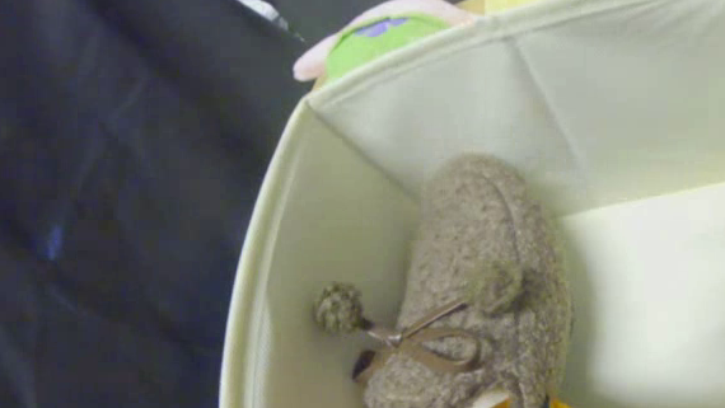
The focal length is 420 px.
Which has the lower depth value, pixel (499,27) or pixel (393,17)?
pixel (499,27)
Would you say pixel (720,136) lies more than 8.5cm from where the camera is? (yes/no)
yes
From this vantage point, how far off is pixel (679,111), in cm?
14
